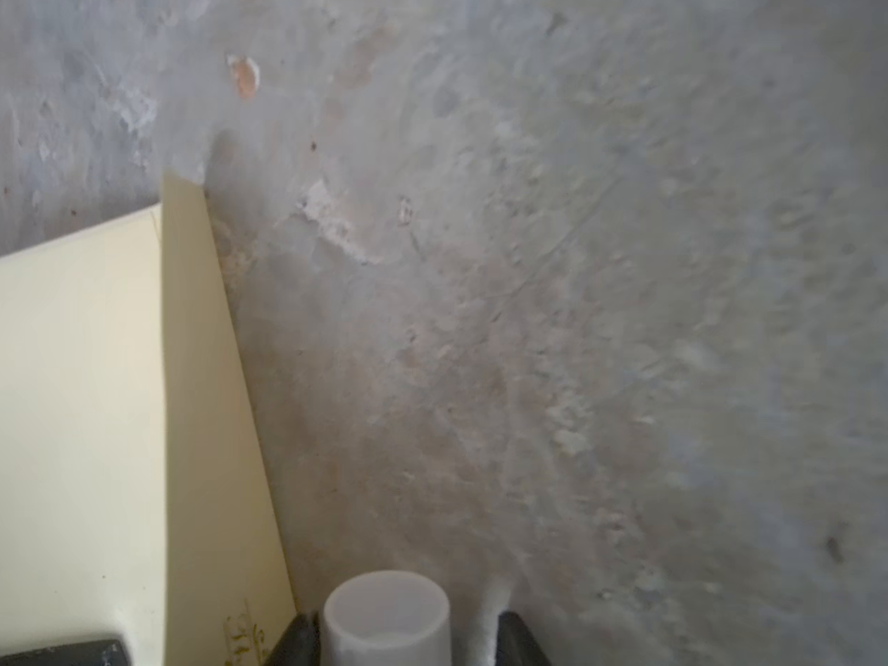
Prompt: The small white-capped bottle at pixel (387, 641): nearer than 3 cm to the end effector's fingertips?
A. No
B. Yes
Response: B

